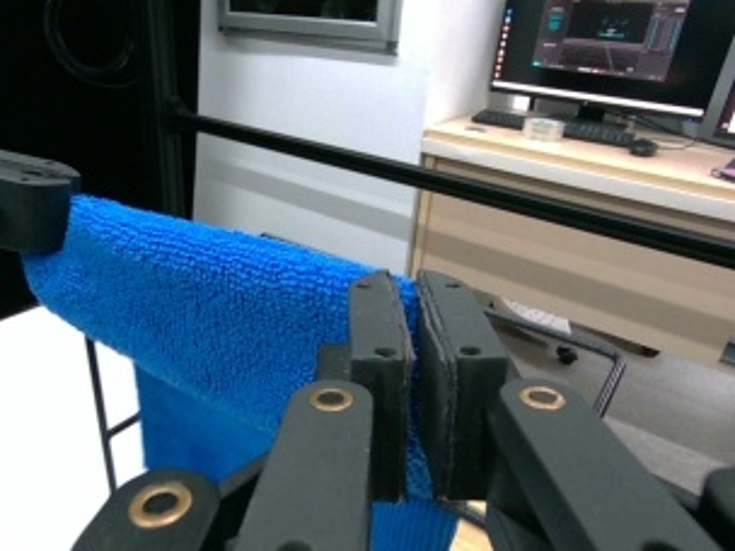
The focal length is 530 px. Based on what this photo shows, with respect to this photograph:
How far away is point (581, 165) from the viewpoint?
1.226 meters

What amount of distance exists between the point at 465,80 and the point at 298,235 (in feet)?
2.327

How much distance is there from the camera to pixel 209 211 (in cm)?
196.7

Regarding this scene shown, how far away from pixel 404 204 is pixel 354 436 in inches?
57.76

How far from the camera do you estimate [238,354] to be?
0.139m

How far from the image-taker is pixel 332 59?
147.0 centimetres

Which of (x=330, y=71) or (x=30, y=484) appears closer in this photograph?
(x=30, y=484)

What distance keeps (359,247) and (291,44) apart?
62.9 cm

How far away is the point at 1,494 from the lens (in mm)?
422

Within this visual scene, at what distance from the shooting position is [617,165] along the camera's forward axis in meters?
1.209

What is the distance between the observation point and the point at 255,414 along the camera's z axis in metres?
0.144

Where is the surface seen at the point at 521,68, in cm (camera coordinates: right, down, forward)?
(47.5, -64.1, 163.9)

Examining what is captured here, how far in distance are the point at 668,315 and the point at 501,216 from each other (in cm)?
46.0

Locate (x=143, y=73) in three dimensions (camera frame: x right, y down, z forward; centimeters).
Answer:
(-62.2, -56.1, 144.4)

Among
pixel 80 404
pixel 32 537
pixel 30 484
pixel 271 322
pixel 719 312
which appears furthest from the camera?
pixel 719 312

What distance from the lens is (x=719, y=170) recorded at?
3.872ft

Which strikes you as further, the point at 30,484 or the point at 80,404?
the point at 80,404

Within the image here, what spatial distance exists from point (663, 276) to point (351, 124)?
2.937 feet

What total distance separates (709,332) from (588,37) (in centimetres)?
87.6

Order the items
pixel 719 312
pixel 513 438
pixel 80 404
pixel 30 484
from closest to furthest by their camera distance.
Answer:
pixel 513 438 < pixel 30 484 < pixel 80 404 < pixel 719 312

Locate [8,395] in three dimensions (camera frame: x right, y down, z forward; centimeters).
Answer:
(-36.9, 12.3, 52.6)

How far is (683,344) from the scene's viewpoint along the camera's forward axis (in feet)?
4.073

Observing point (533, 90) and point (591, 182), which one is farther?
point (533, 90)
